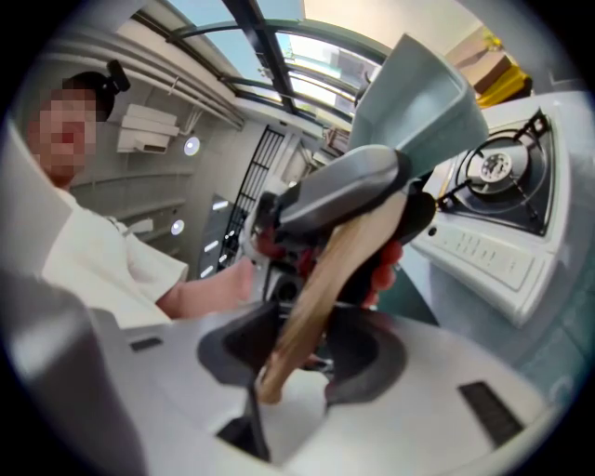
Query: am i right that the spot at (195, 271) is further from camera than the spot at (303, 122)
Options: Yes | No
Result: Yes
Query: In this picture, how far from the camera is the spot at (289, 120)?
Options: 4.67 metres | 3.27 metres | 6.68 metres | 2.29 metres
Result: 3.27 metres
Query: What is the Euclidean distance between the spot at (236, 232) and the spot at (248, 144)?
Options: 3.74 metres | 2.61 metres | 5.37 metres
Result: 3.74 metres
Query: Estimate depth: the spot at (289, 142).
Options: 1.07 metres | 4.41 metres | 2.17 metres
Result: 4.41 metres
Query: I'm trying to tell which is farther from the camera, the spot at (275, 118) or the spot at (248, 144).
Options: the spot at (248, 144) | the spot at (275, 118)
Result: the spot at (248, 144)
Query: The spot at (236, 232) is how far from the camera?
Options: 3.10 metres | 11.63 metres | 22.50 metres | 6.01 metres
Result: 6.01 metres
